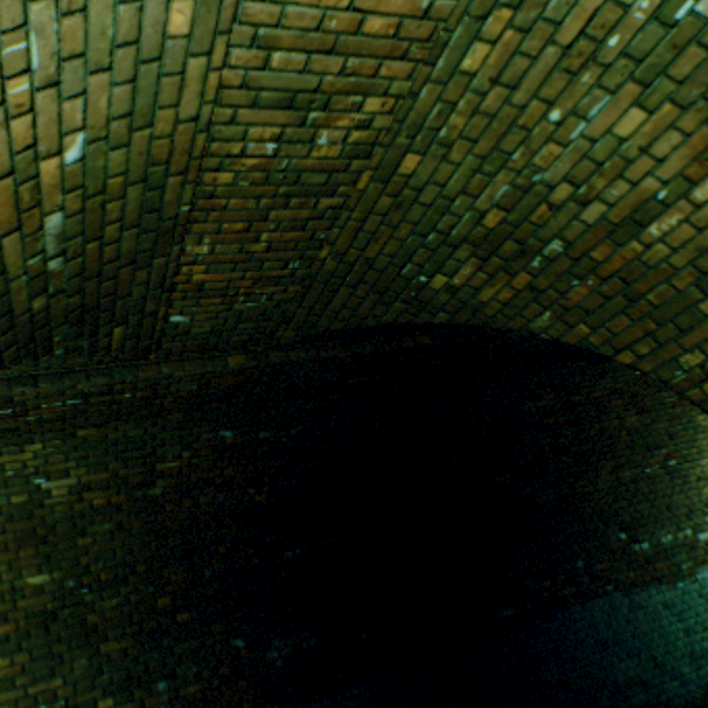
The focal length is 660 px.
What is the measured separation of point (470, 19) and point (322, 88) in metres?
0.61

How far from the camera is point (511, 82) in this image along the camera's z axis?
112 inches

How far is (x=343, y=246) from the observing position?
381 cm

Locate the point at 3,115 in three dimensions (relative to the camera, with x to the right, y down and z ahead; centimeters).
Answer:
(-108, -73, 201)

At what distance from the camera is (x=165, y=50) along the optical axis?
2.26 metres

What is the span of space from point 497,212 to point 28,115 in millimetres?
2270

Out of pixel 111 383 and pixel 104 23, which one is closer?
pixel 104 23

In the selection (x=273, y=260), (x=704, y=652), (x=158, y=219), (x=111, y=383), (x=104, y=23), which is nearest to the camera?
(x=104, y=23)

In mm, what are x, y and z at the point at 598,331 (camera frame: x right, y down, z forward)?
(1379, -122, 3861)

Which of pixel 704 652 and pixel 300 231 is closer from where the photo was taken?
pixel 300 231

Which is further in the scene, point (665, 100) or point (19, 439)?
point (19, 439)

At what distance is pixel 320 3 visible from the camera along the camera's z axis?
2.34 m

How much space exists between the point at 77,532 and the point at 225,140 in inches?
167

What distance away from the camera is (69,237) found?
9.14 feet

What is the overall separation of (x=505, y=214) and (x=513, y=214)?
0.04 meters

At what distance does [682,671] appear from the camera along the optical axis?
802 cm

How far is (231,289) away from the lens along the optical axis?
12.9 ft

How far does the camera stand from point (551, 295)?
3856 millimetres

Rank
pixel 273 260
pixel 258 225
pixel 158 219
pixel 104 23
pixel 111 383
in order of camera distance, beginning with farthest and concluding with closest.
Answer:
pixel 111 383 → pixel 273 260 → pixel 258 225 → pixel 158 219 → pixel 104 23

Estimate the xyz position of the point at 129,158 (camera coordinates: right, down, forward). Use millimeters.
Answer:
(-896, -769, 2619)

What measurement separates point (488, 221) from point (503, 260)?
0.30 m

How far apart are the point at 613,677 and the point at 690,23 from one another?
7.31 meters

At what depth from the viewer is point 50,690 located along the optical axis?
5565 millimetres
